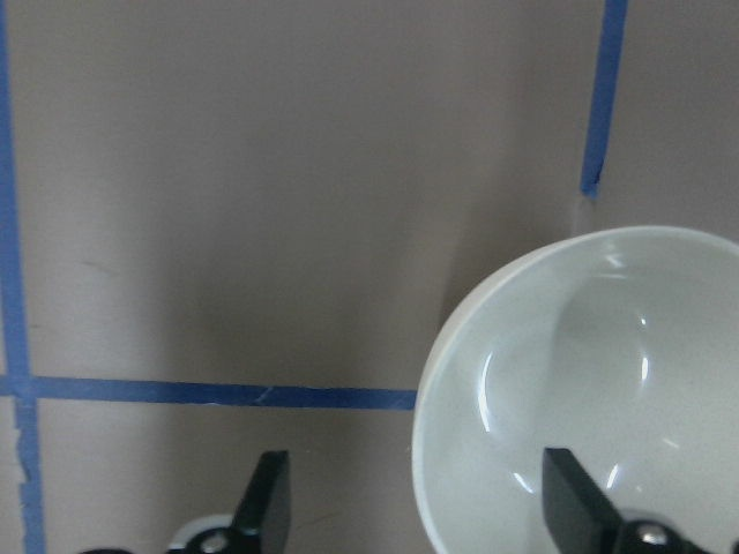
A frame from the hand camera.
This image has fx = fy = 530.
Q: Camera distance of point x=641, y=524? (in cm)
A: approx. 10.8 cm
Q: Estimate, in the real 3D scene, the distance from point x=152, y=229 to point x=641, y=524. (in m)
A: approx. 0.220 m
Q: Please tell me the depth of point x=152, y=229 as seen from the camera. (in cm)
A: approx. 24.5 cm
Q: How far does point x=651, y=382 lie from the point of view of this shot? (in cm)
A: approx. 26.5 cm
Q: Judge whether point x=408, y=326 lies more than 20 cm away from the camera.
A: yes
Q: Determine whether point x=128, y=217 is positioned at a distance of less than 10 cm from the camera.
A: no
